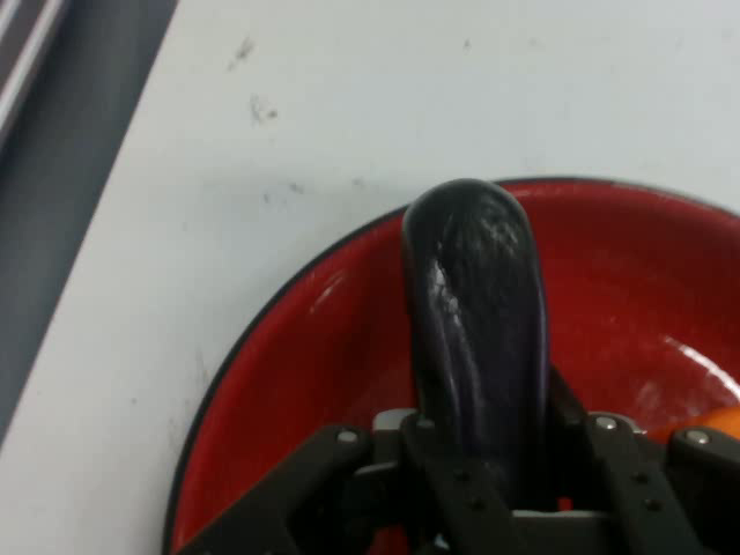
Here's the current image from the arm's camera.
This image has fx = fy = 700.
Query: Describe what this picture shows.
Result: A black gripper is at a dark purple eggplant over a red dish with a dark rim, which sits on a scuffed white surface.
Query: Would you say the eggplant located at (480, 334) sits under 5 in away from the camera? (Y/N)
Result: N.
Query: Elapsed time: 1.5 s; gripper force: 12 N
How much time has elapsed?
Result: The elapsed time is 1.5 s.
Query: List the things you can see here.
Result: Eggplant, red dish, black gripper, orange object, white surface
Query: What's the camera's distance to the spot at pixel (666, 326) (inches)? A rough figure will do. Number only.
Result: 10
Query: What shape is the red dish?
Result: Round
